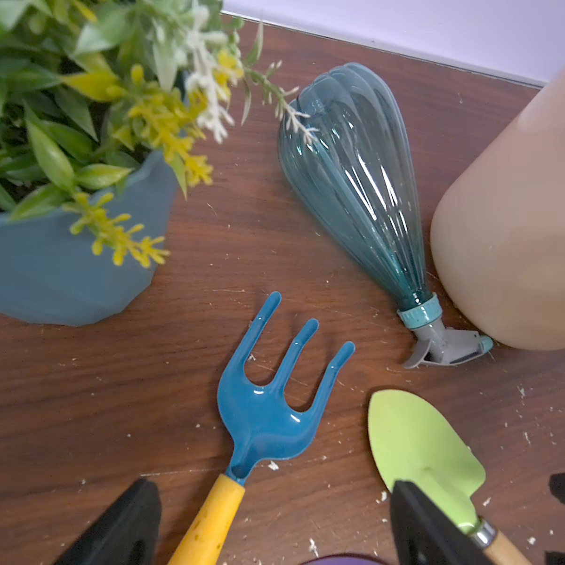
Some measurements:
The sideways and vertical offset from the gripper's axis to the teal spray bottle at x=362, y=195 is 6.6cm to the right and 5.0cm up.
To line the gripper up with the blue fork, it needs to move 0.3cm to the left.
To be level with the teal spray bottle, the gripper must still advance 17.5cm.
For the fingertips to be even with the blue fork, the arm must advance 9.0cm.
